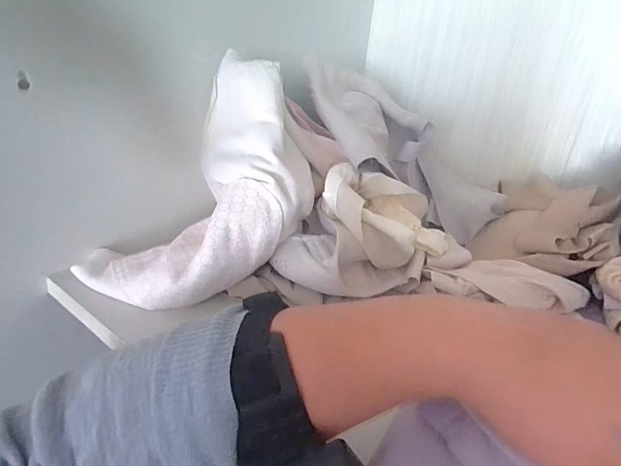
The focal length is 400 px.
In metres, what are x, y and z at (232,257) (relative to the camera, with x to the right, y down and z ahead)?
(-0.061, 0.019, 0.306)

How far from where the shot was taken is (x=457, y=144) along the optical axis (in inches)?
22.92

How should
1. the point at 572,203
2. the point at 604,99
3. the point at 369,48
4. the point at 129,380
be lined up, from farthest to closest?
1. the point at 369,48
2. the point at 604,99
3. the point at 572,203
4. the point at 129,380

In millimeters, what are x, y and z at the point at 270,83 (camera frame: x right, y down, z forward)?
(-36, -134, 353)

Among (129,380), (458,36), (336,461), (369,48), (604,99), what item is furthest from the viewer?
(369,48)

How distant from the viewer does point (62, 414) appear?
17.7 centimetres

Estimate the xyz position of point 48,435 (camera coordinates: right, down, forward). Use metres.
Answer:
(-0.115, 0.089, 0.170)

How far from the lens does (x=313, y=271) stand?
312mm

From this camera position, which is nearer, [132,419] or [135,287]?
[132,419]

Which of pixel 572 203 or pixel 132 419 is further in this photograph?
pixel 572 203

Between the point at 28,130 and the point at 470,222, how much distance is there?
0.434m

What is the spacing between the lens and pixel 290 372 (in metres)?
0.169

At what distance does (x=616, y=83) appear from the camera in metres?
0.470

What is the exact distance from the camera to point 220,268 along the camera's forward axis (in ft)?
0.988

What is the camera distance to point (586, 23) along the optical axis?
473mm

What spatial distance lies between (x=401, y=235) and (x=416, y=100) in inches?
13.38

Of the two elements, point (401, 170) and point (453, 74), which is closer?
point (401, 170)

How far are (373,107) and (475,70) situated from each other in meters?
0.196

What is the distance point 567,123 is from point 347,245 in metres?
0.377

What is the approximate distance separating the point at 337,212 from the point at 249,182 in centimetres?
8.1

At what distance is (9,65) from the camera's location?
26.3 centimetres

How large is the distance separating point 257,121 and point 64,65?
0.159 m

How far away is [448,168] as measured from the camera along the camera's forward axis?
1.948 feet
